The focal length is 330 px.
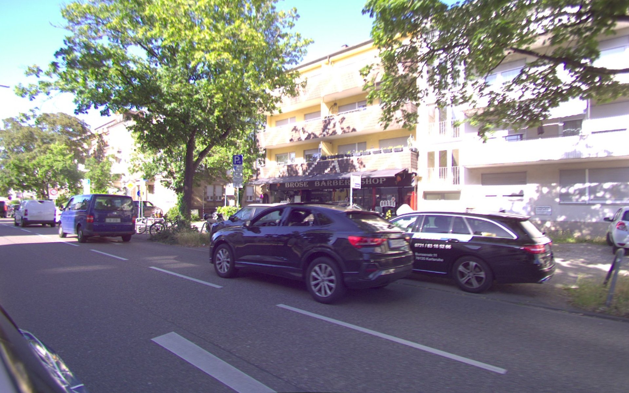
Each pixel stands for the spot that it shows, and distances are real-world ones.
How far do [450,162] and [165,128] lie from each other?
703 inches

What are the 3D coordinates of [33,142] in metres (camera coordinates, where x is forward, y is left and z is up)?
(44.04, 37.25, 6.91)

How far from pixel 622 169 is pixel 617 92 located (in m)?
9.05

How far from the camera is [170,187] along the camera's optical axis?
30939mm

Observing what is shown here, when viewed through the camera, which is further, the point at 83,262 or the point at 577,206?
the point at 577,206

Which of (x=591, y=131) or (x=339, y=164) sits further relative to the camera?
(x=339, y=164)

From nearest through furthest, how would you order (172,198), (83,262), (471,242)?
(471,242)
(83,262)
(172,198)

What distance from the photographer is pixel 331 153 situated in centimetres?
2327

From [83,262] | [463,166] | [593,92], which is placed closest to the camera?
[593,92]

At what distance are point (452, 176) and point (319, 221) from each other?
14.5 m

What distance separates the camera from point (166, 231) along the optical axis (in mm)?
14208

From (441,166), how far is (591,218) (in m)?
6.97

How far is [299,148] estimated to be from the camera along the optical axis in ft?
83.7

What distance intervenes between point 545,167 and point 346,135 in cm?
1131

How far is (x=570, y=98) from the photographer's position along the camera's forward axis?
724cm

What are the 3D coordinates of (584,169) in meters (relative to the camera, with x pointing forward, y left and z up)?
(14.34, -12.08, 1.09)

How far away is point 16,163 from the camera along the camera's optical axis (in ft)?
132

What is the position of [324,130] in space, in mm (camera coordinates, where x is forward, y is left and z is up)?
(22118, -986, 4254)

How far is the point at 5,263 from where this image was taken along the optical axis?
8003mm

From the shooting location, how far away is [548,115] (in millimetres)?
7599

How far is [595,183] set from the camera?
14128 mm

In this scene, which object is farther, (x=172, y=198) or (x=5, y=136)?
(x=5, y=136)

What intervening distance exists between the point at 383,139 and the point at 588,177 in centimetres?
1032
